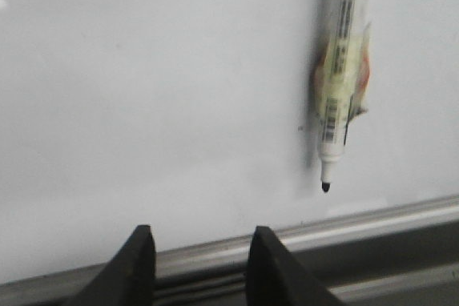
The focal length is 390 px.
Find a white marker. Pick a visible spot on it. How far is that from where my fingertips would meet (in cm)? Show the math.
Where the fingertips would meet: at (201, 254), depth ≈ 11.6 cm
White marker: at (342, 73), depth ≈ 18.8 cm
Forward = object depth - fingertip depth = 18.8 - 11.6 = 7.2 cm
Right of the fingertips ≈ 6.6 cm
Down from the fingertips ≈ -6.5 cm
Straight-line distance = √(forward² + right² + down²) = √(7.2² + 6.6² + (-6.5)²) = 11.7 cm
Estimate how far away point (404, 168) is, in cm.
24.8
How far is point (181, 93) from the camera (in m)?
0.22
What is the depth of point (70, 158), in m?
0.23
